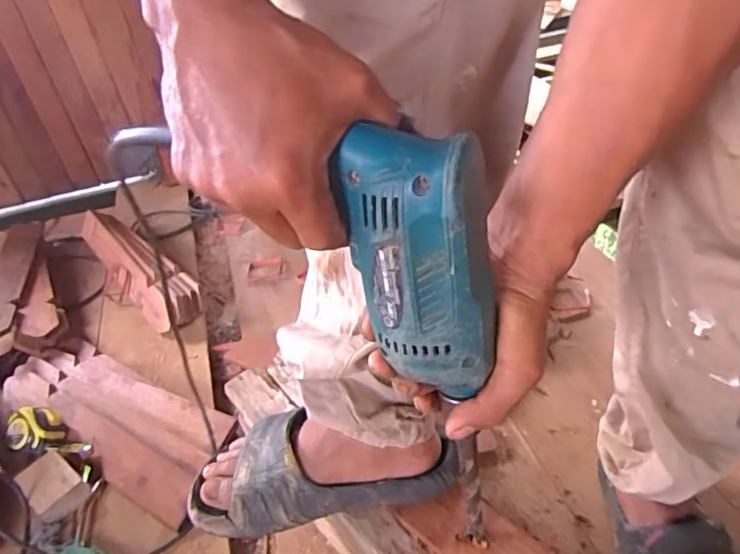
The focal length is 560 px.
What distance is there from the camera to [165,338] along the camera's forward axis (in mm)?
981

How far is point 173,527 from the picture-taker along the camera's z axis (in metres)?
0.663

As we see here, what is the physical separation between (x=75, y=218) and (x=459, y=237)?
135.0 centimetres

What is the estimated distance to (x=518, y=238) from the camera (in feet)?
1.083

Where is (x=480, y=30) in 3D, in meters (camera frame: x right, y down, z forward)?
(0.078, -0.173, 0.403)

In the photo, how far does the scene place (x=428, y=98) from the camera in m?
0.394

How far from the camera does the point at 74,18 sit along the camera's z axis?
4.405ft

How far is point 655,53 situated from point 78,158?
4.976 ft

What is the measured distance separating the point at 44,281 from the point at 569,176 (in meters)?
1.084

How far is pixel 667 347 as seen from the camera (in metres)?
0.499

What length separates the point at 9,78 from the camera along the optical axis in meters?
1.372

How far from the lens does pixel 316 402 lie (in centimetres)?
45.2

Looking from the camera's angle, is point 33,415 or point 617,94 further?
point 33,415

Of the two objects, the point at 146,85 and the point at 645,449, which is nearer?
the point at 645,449

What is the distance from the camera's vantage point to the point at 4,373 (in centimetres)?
92.2

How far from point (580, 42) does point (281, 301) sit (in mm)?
854

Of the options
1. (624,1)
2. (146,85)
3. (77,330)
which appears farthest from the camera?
(146,85)

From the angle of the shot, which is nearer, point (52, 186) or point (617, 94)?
point (617, 94)

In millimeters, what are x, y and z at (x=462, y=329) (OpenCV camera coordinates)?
(52, 30, 308)

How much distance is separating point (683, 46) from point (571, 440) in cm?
58.6

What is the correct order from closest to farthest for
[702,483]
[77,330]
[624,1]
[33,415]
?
[624,1], [702,483], [33,415], [77,330]

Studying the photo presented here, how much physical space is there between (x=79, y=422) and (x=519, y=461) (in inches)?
24.23

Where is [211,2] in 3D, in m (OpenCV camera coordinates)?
(-0.070, -0.121, 0.258)
